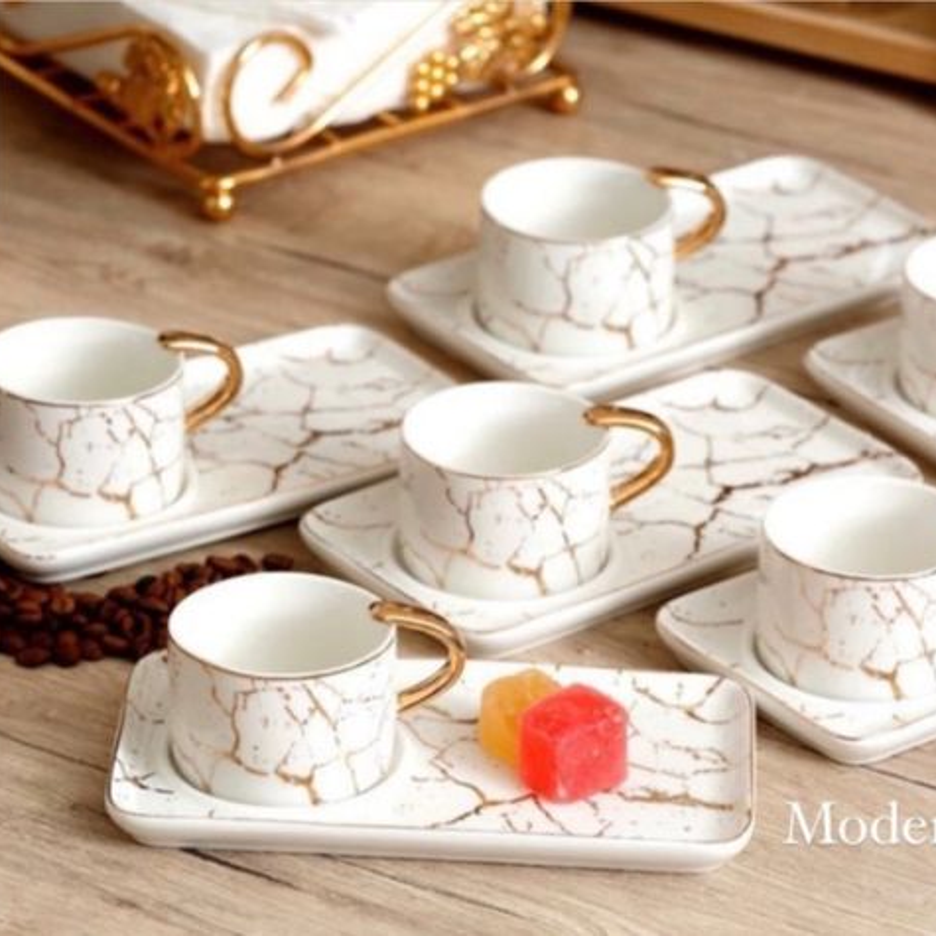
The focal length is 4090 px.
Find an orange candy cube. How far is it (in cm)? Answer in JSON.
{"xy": [509, 710], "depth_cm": 113.6}
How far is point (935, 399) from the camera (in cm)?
132.1
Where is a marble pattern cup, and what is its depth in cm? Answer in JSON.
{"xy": [292, 686], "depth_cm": 109.2}
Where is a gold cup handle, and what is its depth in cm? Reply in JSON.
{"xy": [434, 633], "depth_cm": 112.9}
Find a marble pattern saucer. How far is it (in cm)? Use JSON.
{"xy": [471, 785], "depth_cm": 112.9}
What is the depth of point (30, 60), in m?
1.55
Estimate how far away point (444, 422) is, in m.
1.24
